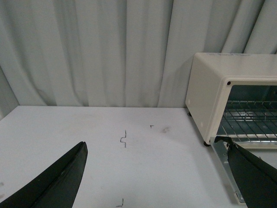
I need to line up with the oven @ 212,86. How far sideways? right by 15.9 cm
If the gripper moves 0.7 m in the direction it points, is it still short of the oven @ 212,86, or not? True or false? false
